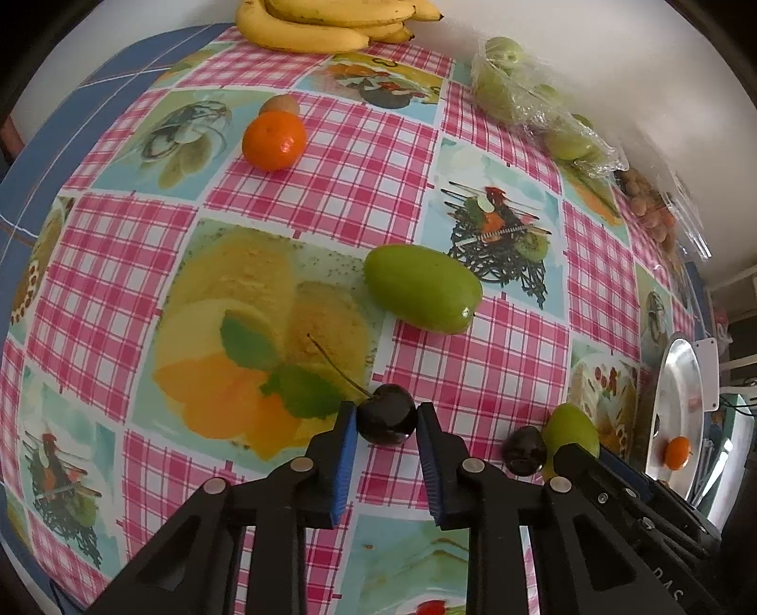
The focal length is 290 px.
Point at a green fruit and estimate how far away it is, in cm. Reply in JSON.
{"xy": [424, 287], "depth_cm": 11.8}
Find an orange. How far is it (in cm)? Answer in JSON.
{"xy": [274, 137], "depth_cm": 11.9}
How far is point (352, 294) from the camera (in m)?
0.141
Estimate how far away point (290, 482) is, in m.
0.069
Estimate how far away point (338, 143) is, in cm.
15.7
